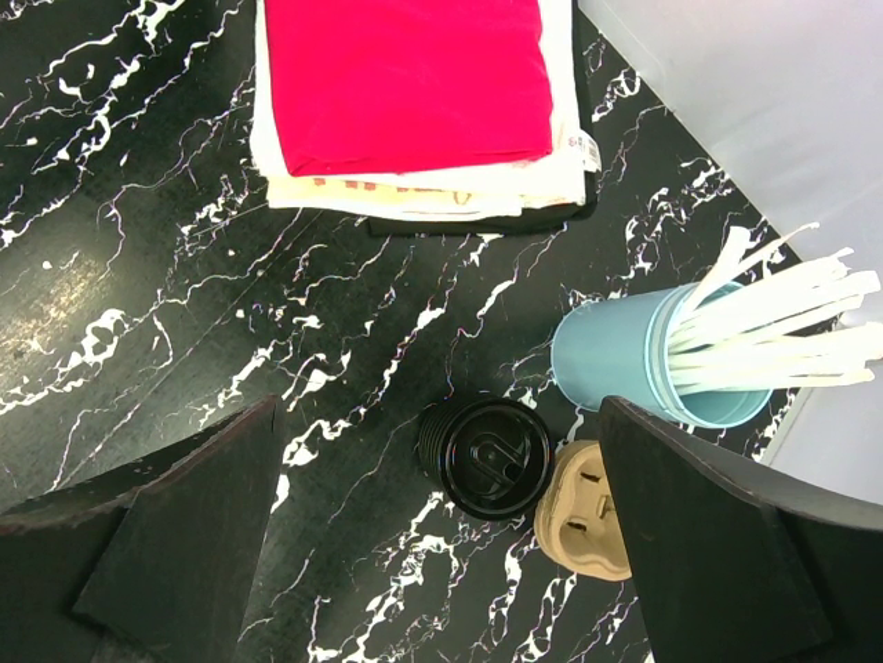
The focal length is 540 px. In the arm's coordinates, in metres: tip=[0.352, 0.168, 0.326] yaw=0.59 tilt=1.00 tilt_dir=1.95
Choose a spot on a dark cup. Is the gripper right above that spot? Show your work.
Dark cup: at (486, 449)
Where the gripper would land: (326, 396)
Error right in the image ≈ 0.113 m
Error up in the image ≈ -0.040 m
Image right, in the arm's axes = (cos(yaw), sin(yaw)) = (cos(0.59), sin(0.59)) = (0.831, 0.556)
Image up, in the arm's axes = (-sin(yaw), cos(yaw)) = (-0.556, 0.831)
Move = error right × image right + error up × image up = 0.113 × (0.831, 0.556) + (-0.040) × (-0.556, 0.831) = (0.116, 0.030) m
New position = tip + move = (0.352, 0.168) + (0.116, 0.030) = (0.468, 0.198) m
Length of the move = √(0.116² + 0.030²) = 0.120 m
Lined up (within 0.02 m)? 0.120 ≥ 0.02, so no
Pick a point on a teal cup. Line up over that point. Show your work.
Teal cup: at (609, 344)
Where the gripper would land: (326, 396)
Error right in the image ≈ 0.211 m
Error up in the image ≈ 0.040 m
Image right, in the arm's axes = (cos(yaw), sin(yaw)) = (cos(0.59), sin(0.59)) = (0.831, 0.556)
Image up, in the arm's axes = (-sin(yaw), cos(yaw)) = (-0.556, 0.831)
Move = error right × image right + error up × image up = 0.211 × (0.831, 0.556) + 0.040 × (-0.556, 0.831) = (0.153, 0.151) m
New position = tip + move = (0.352, 0.168) + (0.153, 0.151) = (0.505, 0.319) m
Length of the move = √(0.153² + 0.151²) = 0.215 m
Lined up before the move (within 0.02 m)? 0.215 ≥ 0.02, so no
